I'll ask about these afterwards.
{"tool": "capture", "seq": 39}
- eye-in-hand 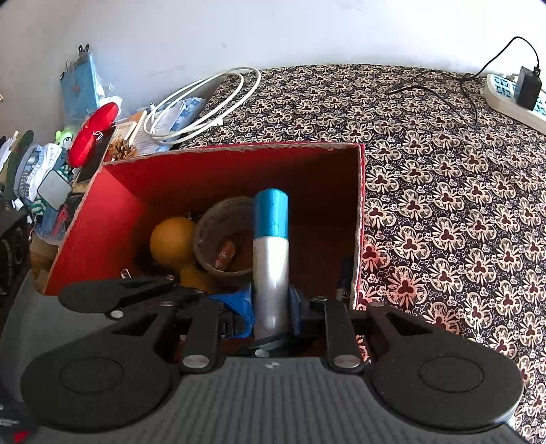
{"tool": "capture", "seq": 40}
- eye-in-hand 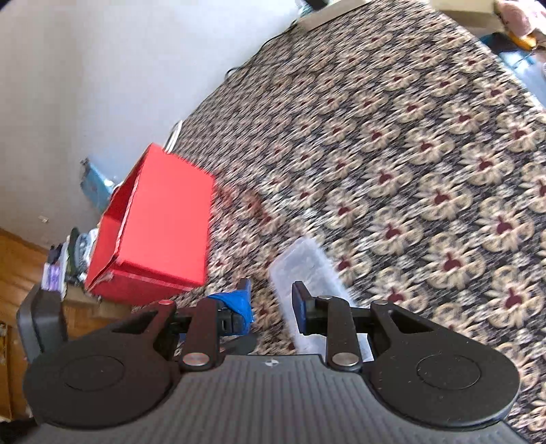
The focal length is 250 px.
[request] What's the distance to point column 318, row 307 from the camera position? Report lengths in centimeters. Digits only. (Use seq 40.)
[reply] 9.7
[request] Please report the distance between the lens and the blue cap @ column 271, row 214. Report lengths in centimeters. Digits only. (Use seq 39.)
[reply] 13.9
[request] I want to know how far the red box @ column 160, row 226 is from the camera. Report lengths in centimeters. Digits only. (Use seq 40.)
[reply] 35.8
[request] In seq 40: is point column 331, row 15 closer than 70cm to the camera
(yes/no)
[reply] yes
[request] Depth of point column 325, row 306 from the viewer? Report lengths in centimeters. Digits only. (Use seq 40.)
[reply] 9.5
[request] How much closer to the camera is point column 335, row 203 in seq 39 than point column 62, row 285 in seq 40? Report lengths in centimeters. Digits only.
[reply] 75.4
